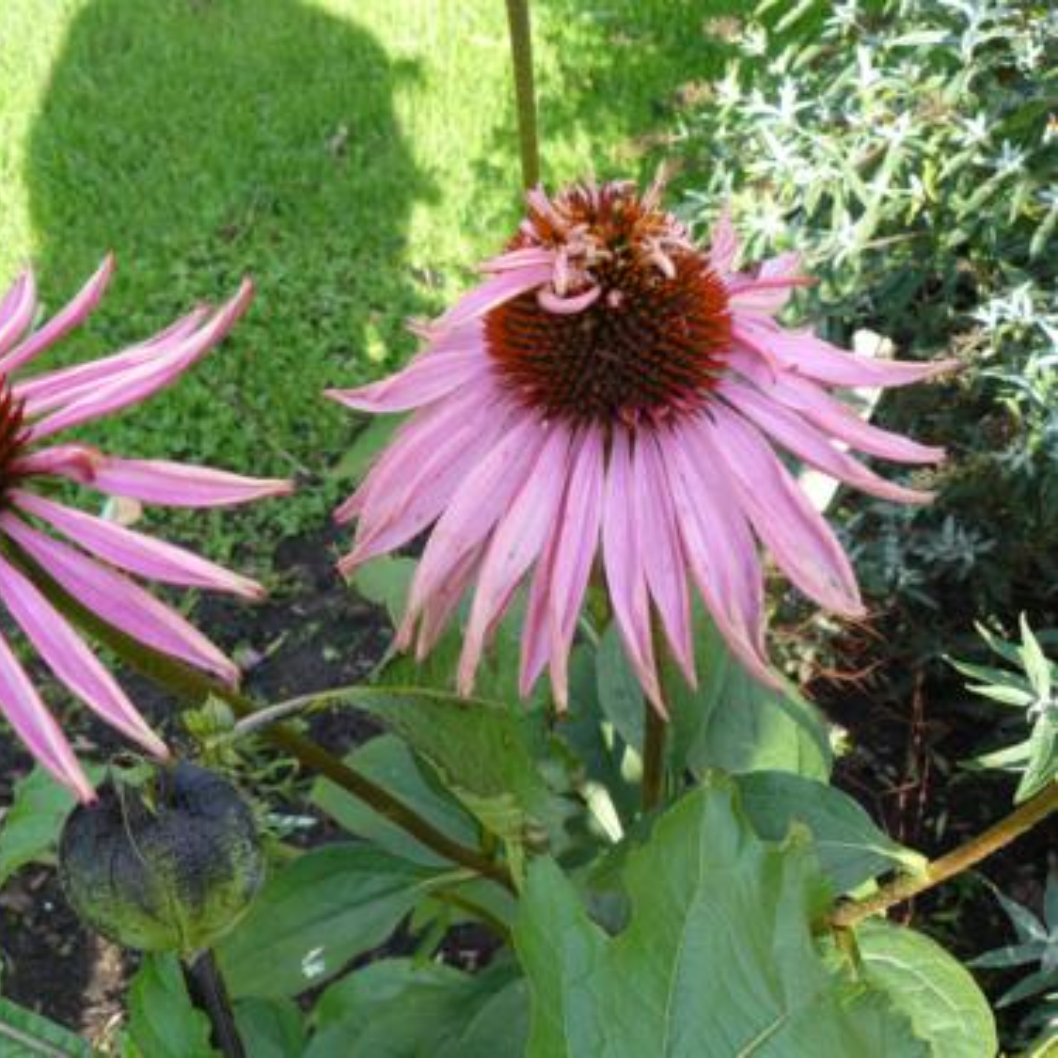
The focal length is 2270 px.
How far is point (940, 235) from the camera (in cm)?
61.9
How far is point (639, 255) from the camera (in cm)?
38.4
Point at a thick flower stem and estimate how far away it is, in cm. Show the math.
Pixel: (275, 729)
Edge pixels: (9, 554), (512, 887)
Apparent size = √((512 - 9)² + (887 - 554)²) = 603 px
Actual size ≈ 9.7 cm
Distance = focal length × actual size / apparent size = 2270 × 9.7 / 603 = 36.5 cm
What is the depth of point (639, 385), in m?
0.377
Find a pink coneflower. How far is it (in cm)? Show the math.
Pixel: (616, 438)
Edge pixels: (339, 512), (949, 365)
Apparent size = √((949 - 339)² + (512 - 365)²) = 627 px
Actual size ≈ 10.4 cm
Distance = focal length × actual size / apparent size = 2270 × 10.4 / 627 = 37.7 cm
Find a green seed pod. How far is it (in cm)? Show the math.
Pixel: (162, 861)
Edge pixels: (63, 884), (258, 839)
Apparent size = √((258 - 63)² + (884 - 839)²) = 200 px
Actual size ≈ 3.0 cm
Distance = focal length × actual size / apparent size = 2270 × 3.0 / 200 = 34.0 cm
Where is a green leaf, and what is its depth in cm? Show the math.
Pixel: (718, 712)
Edge pixels: (599, 670), (830, 754)
Apparent size = √((830 - 599)² + (754 - 670)²) = 246 px
Actual size ≈ 5.1 cm
Distance = focal length × actual size / apparent size = 2270 × 5.1 / 246 = 47.1 cm
